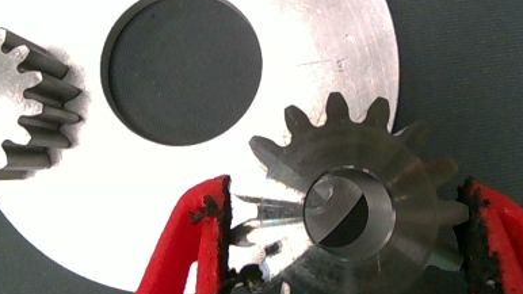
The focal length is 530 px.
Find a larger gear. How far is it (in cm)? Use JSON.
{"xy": [352, 213], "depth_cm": 14.6}
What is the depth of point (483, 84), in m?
0.178
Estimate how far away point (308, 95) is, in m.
0.167
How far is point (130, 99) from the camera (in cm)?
17.2
